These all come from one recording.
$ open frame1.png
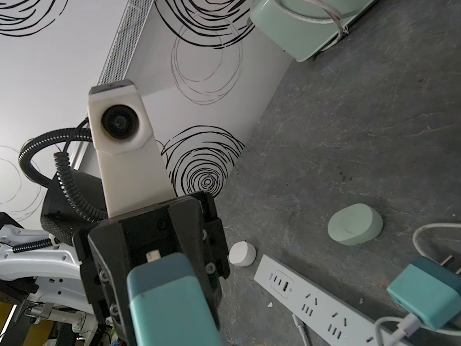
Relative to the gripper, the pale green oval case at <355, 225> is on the right.
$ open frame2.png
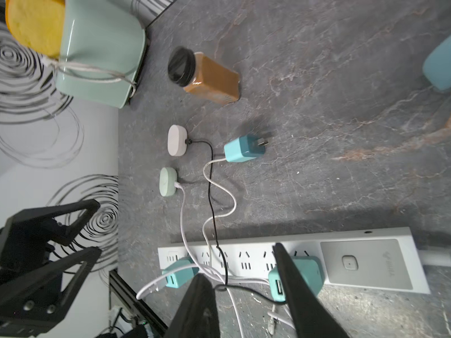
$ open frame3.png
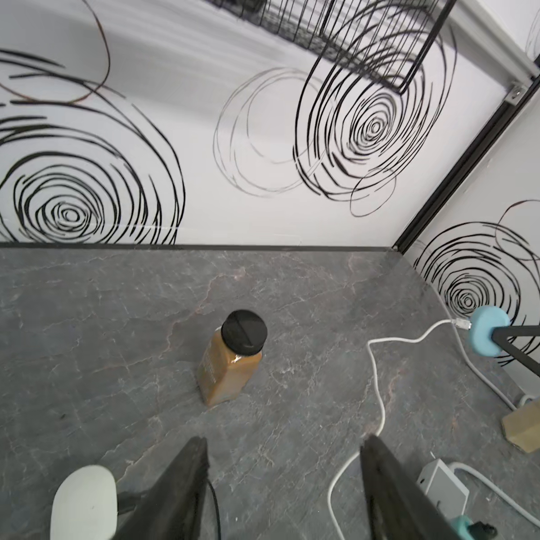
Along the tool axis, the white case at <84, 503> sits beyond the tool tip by 6.3 cm.
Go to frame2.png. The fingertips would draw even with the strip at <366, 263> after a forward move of 6.2 cm.
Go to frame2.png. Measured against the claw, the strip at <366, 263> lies right.
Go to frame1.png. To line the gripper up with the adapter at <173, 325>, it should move 0.6 cm left and 1.2 cm up.
